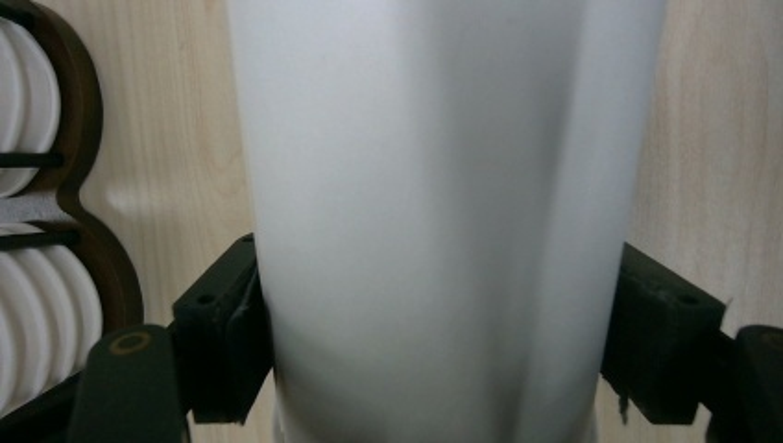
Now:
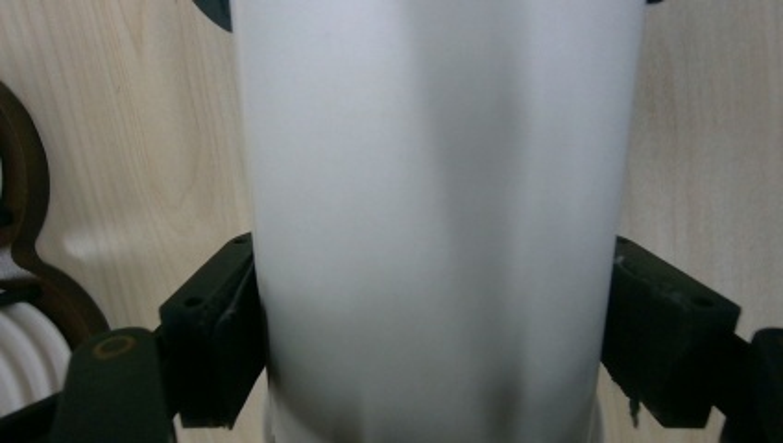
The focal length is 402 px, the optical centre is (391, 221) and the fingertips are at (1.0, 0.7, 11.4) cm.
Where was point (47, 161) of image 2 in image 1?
[102, 109]
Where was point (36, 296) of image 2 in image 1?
[74, 241]
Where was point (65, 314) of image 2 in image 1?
[99, 263]
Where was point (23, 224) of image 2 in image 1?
[71, 168]
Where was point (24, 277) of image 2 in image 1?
[66, 221]
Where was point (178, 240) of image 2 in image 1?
[219, 203]
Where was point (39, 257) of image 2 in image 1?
[81, 204]
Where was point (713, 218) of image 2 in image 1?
out of view
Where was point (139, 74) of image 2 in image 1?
[205, 32]
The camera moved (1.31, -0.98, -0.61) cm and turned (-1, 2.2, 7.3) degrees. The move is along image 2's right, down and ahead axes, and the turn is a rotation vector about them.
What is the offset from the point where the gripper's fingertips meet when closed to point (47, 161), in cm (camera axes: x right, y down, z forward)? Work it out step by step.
Same point in image 1: (102, 109)
Lens distortion: small
Corrected for the turn = (102, 109) rotated by (1, -2.2, -7.3) degrees = (64, 138)
Shift in y = 138 - 161 = -23 px
Pixels from centre = 138 - 221 = -83 px
Depth = (focal length · move down - pixels from centre · move ahead) / shift = (402 · (-0.98) - (-83) · (-0.61)) / (-23) = (-393.96 - 50.63) / (-23) = -444.59 / (-23) = 19.3 cm
Right of the camera ≈ -16.7 cm
Down from the camera ≈ -2.9 cm
Offset = (right, down, depth) - fingertips = (-16.7, -2.9, 19.3) - (1.0, 0.7, 11.4) = (-17.7, -3.6, 7.9) cm
Would closing now pinch that exact spot? no
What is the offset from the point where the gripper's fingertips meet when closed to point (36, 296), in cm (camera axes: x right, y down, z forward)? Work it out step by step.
Same point in image 1: (74, 241)
Lens distortion: small
Corrected for the turn = (74, 241) rotated by (1, -2.2, -7.3) degrees = (54, 277)
Shift in y = 277 - 296 = -19 px
Pixels from centre = 277 - 221 = 56 px
Depth = (focal length · move down - pixels from centre · move ahead) / shift = (402 · (-0.98) - 56 · (-0.61)) / (-19) = (-393.96 - (-34.16)) / (-19) = -359.8 / (-19) = 18.9 cm
Right of the camera ≈ -16.9 cm
Down from the camera ≈ 3.5 cm
Offset = (right, down, depth) - fingertips = (-16.9, 3.5, 18.9) - (1.0, 0.7, 11.4) = (-17.9, 2.8, 7.5) cm
Would closing now pinch that exact spot? no
